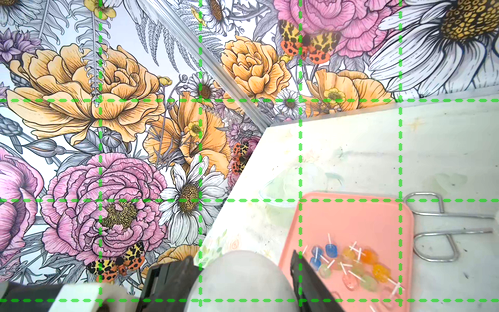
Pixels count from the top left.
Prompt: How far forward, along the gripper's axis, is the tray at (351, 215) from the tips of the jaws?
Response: Approx. 8.5 inches.

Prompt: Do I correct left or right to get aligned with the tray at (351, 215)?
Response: I'd say right.

